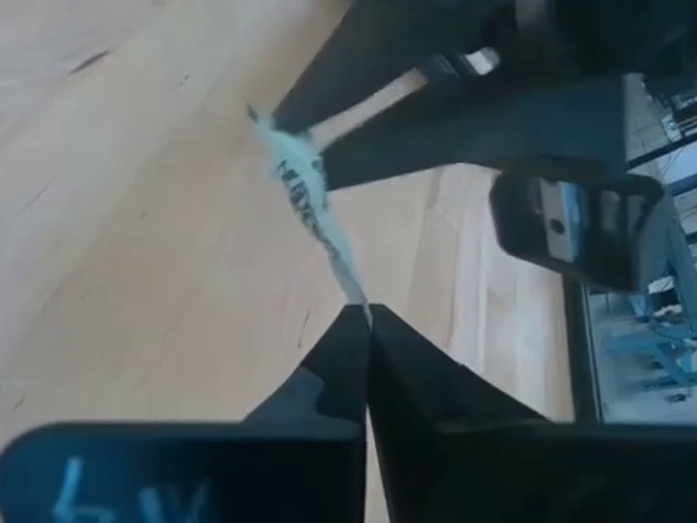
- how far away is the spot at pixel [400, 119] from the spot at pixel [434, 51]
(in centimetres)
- The estimated distance from the spot at pixel [400, 119] to the spot at pixel [434, 51] is 2.0 cm.
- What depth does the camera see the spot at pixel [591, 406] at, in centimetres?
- The spot at pixel [591, 406] lies at roughly 47.2 cm from the camera.
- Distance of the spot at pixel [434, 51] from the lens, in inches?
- From the viewpoint of this photo, the spot at pixel [434, 51] is 4.3 in away.
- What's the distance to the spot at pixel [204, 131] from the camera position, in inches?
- From the viewpoint of this photo, the spot at pixel [204, 131] is 10.3 in away.
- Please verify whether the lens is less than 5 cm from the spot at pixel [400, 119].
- nope
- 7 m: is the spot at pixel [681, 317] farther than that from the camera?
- nope
